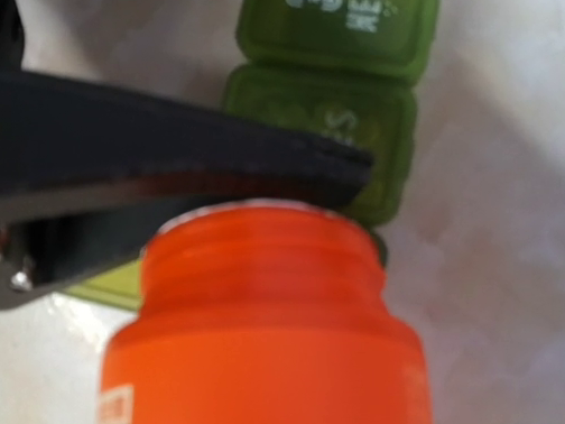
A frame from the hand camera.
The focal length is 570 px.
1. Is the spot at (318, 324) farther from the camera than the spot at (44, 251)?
No
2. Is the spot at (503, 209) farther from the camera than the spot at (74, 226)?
Yes
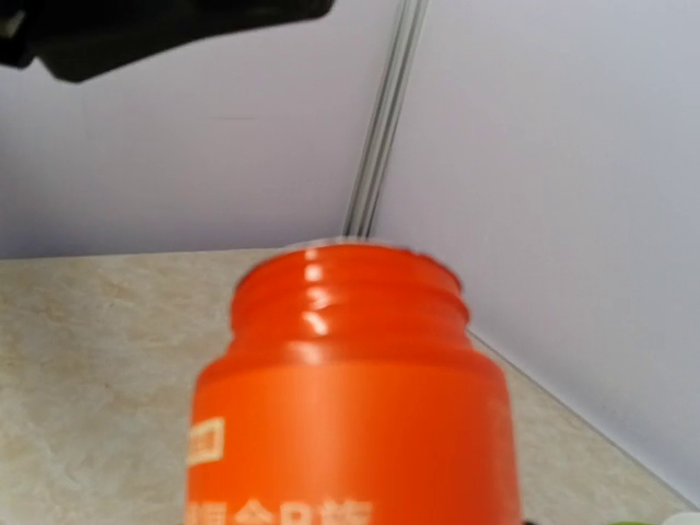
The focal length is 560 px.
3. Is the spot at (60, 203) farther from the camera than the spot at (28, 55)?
Yes
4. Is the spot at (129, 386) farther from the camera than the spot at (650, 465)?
No
